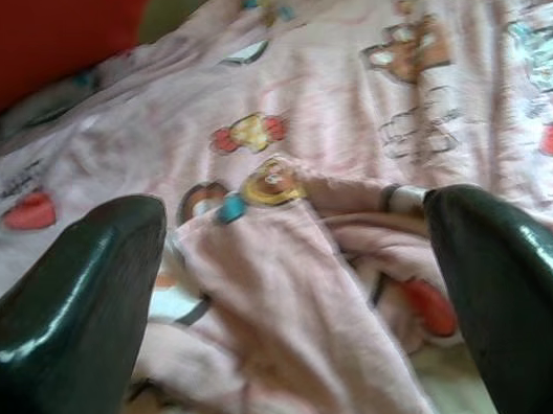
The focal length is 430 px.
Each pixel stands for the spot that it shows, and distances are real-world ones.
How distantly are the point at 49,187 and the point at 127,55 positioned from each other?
1.061 ft

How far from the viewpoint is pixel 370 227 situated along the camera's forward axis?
0.387m

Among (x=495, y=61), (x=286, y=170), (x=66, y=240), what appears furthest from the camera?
(x=495, y=61)

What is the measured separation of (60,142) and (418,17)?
647mm

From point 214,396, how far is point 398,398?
0.138m

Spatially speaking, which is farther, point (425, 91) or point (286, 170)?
point (425, 91)

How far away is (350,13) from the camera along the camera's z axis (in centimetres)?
79.8

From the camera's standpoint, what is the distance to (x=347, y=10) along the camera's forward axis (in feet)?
2.635

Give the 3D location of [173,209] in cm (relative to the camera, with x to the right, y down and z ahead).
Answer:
(-12.6, 0.4, 51.2)

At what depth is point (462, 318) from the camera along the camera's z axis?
0.089 metres

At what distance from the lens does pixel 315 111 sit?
0.598 m

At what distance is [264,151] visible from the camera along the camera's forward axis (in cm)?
55.2

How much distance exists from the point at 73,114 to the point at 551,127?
700mm

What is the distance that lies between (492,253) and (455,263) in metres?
0.017

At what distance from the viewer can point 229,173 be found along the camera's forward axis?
0.534 m

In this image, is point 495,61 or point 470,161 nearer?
point 470,161

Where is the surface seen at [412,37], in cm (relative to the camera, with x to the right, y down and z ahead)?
(23.9, -30.1, 72.8)

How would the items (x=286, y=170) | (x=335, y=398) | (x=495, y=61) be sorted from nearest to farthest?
(x=335, y=398) < (x=286, y=170) < (x=495, y=61)

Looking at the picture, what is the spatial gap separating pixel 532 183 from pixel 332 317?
291 mm

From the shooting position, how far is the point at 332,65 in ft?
2.236

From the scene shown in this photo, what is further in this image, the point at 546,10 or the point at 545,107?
the point at 546,10

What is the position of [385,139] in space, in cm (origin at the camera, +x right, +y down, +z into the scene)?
(14.4, -8.9, 55.0)

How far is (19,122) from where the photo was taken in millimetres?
694
